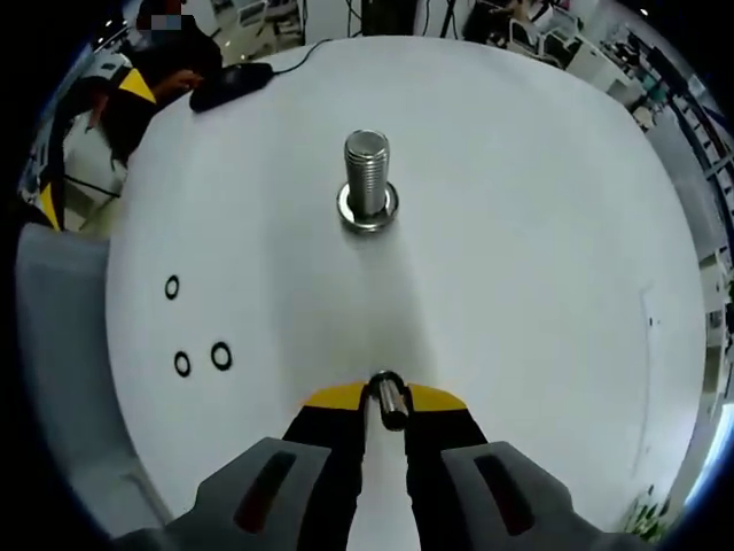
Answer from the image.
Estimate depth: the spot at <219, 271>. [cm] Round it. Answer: Approximately 14 centimeters.
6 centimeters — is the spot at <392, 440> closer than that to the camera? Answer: no
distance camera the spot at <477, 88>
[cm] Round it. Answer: Its depth is about 19 centimeters.
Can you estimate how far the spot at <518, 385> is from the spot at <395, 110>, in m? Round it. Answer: 0.23 meters
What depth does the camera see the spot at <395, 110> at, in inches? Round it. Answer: About 7 inches.
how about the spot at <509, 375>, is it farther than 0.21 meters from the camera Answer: no
